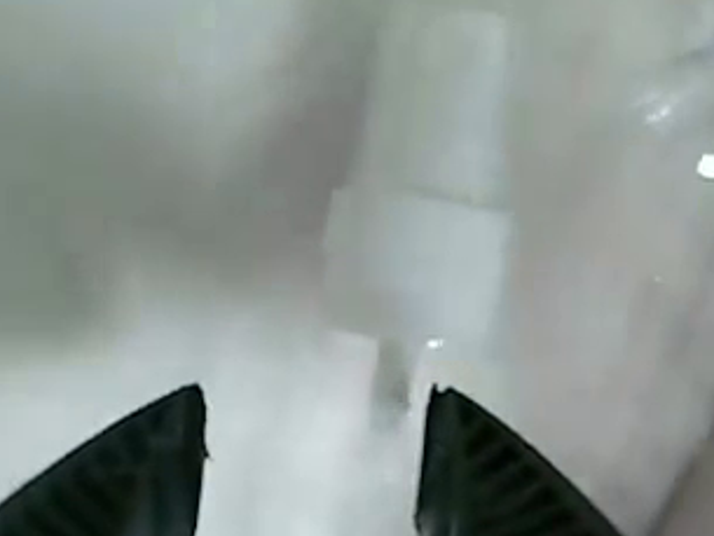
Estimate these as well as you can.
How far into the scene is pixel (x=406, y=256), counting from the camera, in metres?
0.148 metres

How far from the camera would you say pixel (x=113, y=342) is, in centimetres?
13.9 centimetres

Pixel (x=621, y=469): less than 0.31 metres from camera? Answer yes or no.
yes

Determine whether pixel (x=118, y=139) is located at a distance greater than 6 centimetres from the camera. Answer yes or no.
yes

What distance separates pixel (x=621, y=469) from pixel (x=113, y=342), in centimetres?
8.2 centimetres

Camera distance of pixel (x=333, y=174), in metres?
0.145 metres

